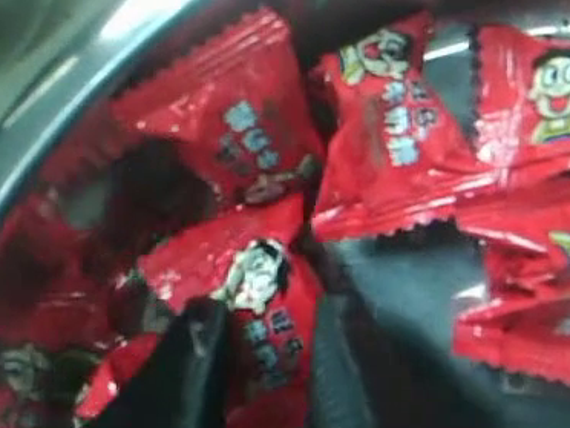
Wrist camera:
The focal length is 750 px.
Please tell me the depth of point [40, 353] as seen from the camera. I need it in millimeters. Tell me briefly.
Looking through the camera, point [40, 353] is about 133 mm away.
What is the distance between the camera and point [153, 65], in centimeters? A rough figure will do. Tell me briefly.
Seen from the camera, point [153, 65] lies at a depth of 11 cm.
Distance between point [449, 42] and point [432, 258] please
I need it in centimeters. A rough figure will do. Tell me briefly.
The direct distance between point [449, 42] and point [432, 258] works out to 4 cm.
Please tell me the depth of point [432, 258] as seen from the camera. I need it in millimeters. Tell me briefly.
Looking through the camera, point [432, 258] is about 133 mm away.
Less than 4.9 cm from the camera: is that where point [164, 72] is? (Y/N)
N
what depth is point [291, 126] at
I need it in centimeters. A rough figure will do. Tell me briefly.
The distance between the lens and point [291, 126] is 12 cm.
